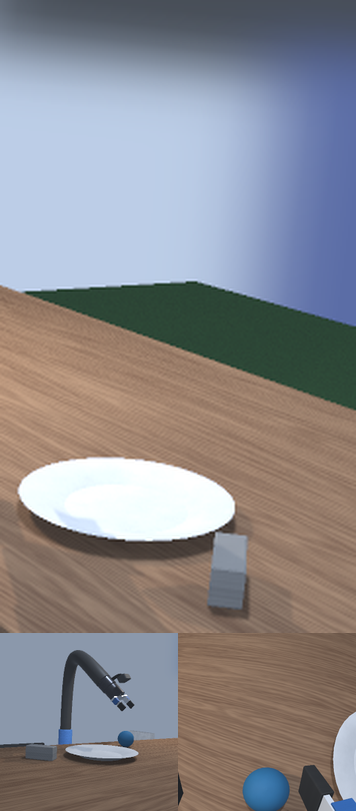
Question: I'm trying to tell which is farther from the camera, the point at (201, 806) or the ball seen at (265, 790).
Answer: The point at (201, 806).

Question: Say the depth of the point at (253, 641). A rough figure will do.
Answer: Its depth is about 42 cm.

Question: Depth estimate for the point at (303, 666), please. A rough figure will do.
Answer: It's roughly 37 cm from the lens.

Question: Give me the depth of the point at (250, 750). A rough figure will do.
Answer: Somewhere near 28 cm.

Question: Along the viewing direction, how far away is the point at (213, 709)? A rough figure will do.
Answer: It's about 32 cm away.

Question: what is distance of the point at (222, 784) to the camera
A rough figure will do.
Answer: Depth: 25 cm.

